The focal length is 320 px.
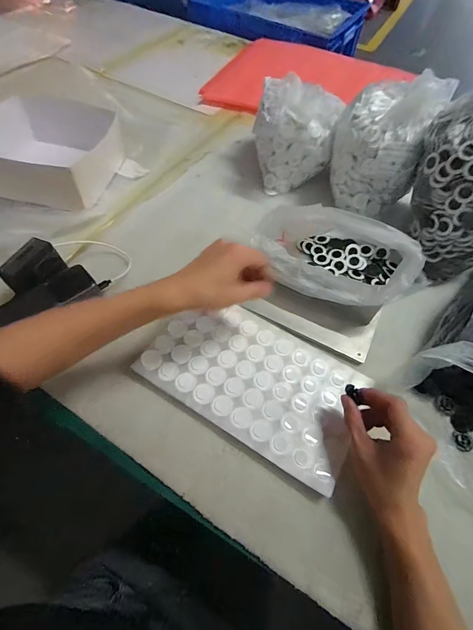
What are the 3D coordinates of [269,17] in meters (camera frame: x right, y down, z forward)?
(0.118, -1.077, 1.167)

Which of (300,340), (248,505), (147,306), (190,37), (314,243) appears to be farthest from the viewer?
(190,37)

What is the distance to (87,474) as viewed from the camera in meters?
0.377

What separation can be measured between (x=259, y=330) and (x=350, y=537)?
26.8cm

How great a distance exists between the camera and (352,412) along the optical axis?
0.363m

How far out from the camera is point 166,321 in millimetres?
464

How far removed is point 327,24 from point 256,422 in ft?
4.551

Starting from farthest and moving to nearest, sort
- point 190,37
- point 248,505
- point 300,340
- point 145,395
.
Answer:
point 190,37, point 300,340, point 145,395, point 248,505

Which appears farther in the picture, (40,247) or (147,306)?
(40,247)

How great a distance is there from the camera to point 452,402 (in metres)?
0.434

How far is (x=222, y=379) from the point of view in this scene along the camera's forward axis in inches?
16.98

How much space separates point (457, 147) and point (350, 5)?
1.041 metres

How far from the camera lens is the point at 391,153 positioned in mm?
517

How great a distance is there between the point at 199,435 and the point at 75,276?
11.46 inches

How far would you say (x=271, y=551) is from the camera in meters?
0.347

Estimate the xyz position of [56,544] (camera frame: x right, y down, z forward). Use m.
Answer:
(-0.190, 0.242, 0.340)

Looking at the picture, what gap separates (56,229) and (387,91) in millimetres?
612

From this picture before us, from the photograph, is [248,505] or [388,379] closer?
[248,505]

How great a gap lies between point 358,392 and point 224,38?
47.39 inches

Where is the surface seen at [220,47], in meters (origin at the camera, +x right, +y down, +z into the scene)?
(-0.050, -0.844, 1.017)

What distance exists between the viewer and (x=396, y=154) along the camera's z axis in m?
0.517

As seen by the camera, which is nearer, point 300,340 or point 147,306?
point 147,306

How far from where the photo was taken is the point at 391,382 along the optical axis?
433mm
